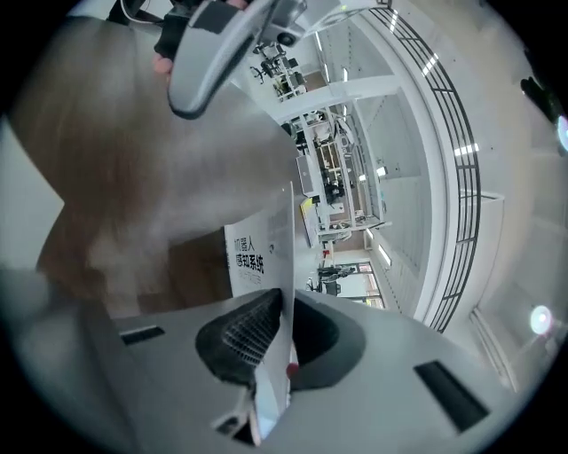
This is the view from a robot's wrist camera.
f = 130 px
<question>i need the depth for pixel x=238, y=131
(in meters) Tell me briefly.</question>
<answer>Close to 0.30 m.</answer>
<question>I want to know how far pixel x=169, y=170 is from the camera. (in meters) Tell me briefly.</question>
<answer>The depth is 0.15 m.</answer>
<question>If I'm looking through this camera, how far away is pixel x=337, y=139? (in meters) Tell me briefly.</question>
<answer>The depth is 1.60 m.</answer>
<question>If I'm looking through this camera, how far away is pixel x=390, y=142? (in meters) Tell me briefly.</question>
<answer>I'd say 2.40 m.</answer>
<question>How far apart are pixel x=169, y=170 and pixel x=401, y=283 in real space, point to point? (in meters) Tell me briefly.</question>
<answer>It's about 4.77 m.</answer>
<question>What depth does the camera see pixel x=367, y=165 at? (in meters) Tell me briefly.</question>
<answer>1.86 m from the camera.</answer>
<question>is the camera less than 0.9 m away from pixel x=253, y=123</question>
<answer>yes</answer>
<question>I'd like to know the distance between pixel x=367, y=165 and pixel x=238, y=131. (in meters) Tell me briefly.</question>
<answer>About 2.26 m.</answer>
